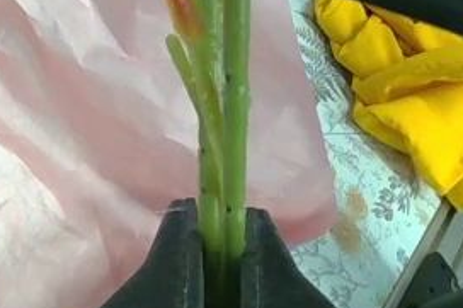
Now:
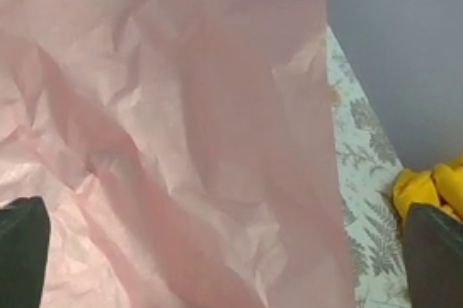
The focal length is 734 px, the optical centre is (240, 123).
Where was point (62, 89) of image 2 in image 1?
out of view
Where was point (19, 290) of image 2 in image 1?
on the gripper
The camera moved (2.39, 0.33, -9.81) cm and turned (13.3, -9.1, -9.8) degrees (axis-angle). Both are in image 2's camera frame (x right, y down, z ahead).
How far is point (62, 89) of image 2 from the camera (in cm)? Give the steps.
In image 1: out of view, so can't triangulate
Depth ≈ 49.7 cm
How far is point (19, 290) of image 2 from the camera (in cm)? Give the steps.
In image 1: it moves with the camera, so can't triangulate
Depth ≈ 12.9 cm
